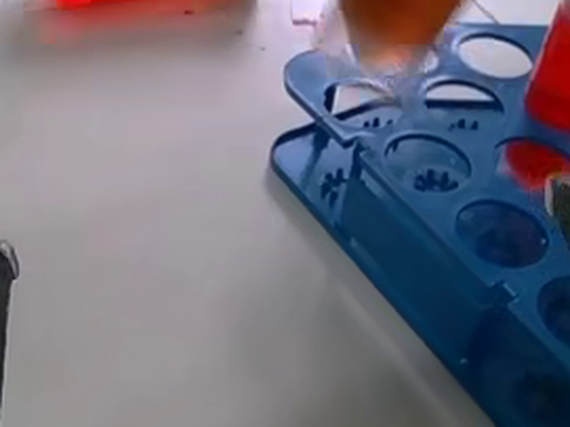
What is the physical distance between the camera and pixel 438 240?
242mm

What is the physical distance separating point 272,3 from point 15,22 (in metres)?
0.127

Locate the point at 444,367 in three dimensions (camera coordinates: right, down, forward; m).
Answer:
(0.051, 0.049, 0.270)

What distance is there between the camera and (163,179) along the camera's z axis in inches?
12.54

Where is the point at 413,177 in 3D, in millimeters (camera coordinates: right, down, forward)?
(40, -11, 264)

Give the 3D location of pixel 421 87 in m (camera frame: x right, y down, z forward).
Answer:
(0.047, -0.044, 0.294)

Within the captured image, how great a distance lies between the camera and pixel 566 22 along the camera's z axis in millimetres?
261

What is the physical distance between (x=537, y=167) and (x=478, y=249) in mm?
38

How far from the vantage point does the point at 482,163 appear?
10.51 inches

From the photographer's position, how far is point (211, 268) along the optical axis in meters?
0.292

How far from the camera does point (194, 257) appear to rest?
0.963ft

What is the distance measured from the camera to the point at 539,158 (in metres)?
0.275

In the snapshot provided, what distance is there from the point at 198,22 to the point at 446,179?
0.180 metres

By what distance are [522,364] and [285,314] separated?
0.078m

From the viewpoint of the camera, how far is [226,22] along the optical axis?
401 millimetres

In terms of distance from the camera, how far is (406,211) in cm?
25.4

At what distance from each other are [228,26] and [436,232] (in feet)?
0.644

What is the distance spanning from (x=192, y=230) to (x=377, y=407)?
0.302 feet
